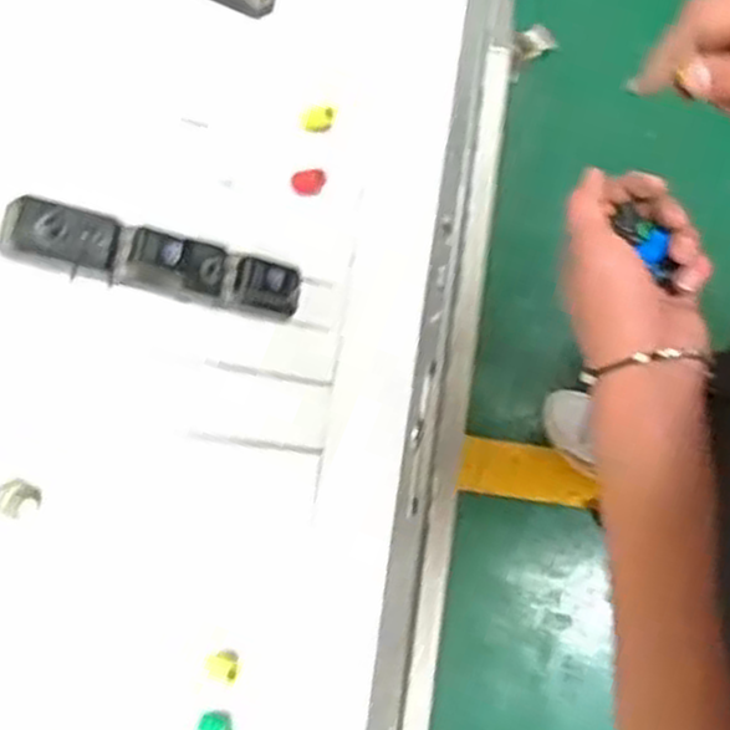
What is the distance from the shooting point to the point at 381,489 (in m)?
0.530

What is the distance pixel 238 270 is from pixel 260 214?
0.040 m

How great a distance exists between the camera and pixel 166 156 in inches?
18.43

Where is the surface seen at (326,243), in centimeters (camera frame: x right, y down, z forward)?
(-2.1, -6.7, 51.9)

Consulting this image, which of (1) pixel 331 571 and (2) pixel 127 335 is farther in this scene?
(1) pixel 331 571

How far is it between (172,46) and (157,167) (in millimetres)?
65

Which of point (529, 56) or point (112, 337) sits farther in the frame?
point (529, 56)

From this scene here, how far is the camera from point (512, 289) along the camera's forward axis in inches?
56.85

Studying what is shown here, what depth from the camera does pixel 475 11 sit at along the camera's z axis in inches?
32.64

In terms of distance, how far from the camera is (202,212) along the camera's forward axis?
1.566 ft

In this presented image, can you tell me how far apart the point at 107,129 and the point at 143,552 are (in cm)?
19.9

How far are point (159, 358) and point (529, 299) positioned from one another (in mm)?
1047

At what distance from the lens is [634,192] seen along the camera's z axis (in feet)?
1.643

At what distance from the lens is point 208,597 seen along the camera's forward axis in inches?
19.14

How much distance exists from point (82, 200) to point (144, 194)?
29 millimetres

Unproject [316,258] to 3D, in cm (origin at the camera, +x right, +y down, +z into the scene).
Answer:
(-2.6, -5.8, 51.0)

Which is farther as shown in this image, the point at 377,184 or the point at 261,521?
the point at 377,184

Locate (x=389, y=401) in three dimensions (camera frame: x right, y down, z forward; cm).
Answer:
(1.4, 1.9, 53.5)

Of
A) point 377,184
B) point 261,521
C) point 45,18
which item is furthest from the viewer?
point 377,184

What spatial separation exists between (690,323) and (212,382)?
24.6 centimetres

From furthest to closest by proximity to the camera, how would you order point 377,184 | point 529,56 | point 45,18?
point 529,56, point 377,184, point 45,18

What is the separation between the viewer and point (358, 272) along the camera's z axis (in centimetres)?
53.2

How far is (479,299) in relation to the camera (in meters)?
1.415
